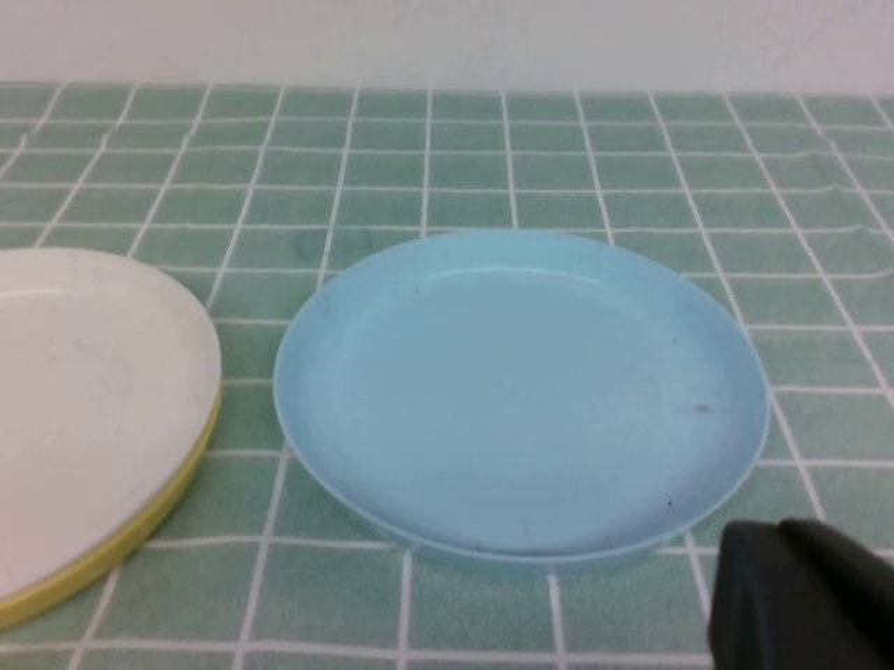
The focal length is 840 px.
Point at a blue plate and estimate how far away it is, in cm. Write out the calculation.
Position in the image: (520, 391)
Edge pixels: (273, 370), (768, 423)
Apparent span = √((768 - 273)² + (423 - 370)²) = 498 px
Actual span ≈ 18.7 cm
Depth = focal length × actual span / apparent span = 840 × 18.7 / 498 = 31.5 cm
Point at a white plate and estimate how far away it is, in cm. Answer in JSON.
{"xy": [84, 406], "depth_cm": 33.3}
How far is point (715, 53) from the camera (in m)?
0.518
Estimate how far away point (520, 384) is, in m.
0.346
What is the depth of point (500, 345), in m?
0.363
